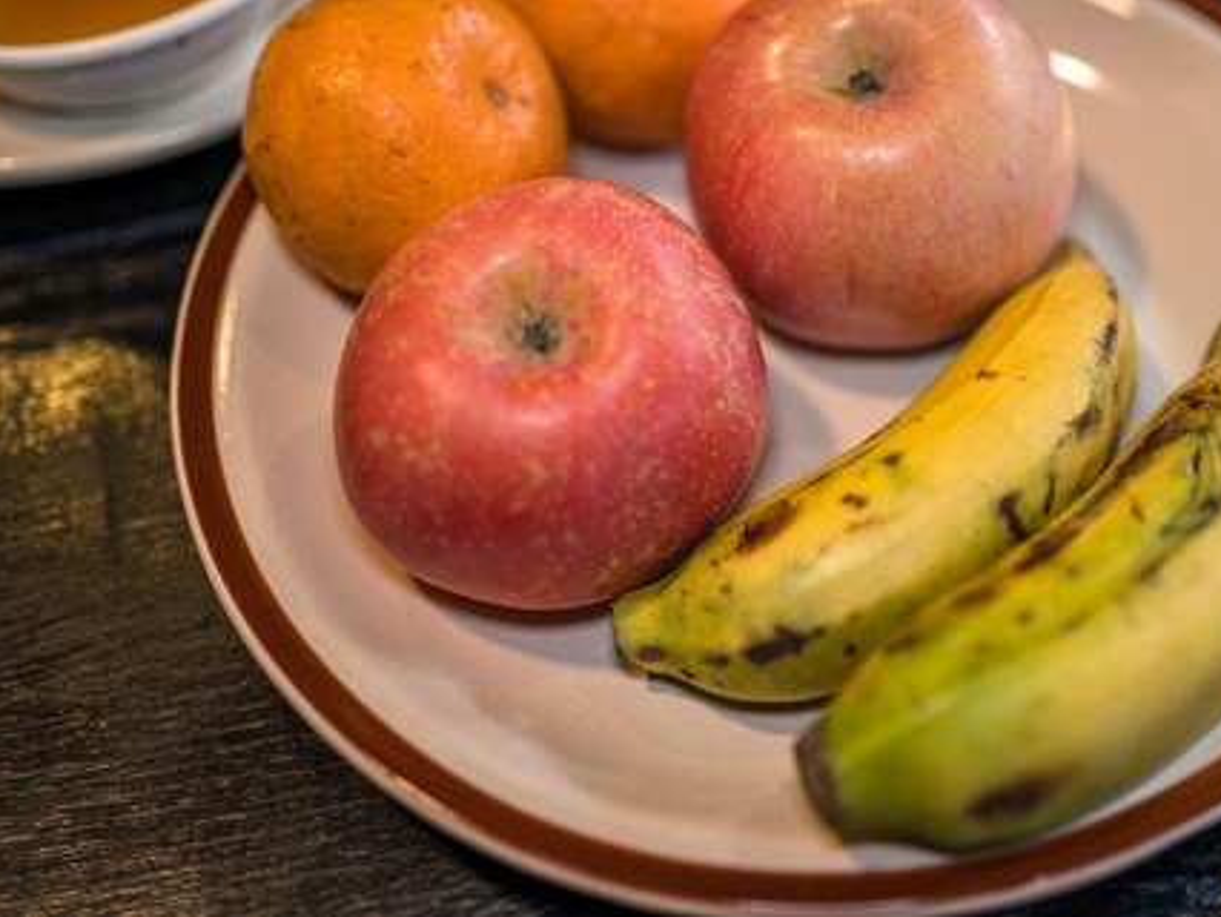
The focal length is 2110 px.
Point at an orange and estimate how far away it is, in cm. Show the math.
Position in the image: (394, 116)
Endpoints: (262, 199), (528, 30)
Apparent span = √((528 - 262)² + (199 - 30)²) = 315 px
Real span ≈ 6.3 cm
Distance = focal length × real span / apparent span = 2110 × 6.3 / 315 = 42.2 cm
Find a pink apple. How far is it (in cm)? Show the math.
Position in the image: (548, 396)
Endpoints: (382, 540), (709, 253)
Apparent span = √((709 - 382)² + (540 - 253)²) = 435 px
Real span ≈ 7.8 cm
Distance = focal length × real span / apparent span = 2110 × 7.8 / 435 = 37.8 cm
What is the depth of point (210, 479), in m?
0.405
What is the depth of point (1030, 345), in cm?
40.2
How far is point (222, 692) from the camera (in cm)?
41.0
